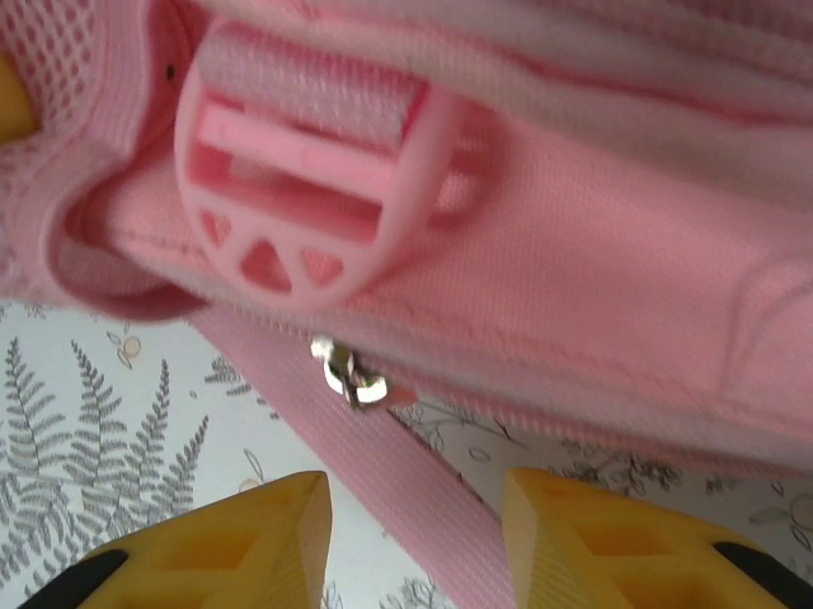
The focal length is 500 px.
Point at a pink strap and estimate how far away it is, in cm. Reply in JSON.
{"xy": [402, 482], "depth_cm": 15.1}
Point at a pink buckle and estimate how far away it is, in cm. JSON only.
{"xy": [339, 203], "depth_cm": 6.5}
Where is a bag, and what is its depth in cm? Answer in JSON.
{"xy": [362, 138], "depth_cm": 6.0}
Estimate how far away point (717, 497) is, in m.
0.132
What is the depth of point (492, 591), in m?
0.138
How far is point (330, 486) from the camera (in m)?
0.156
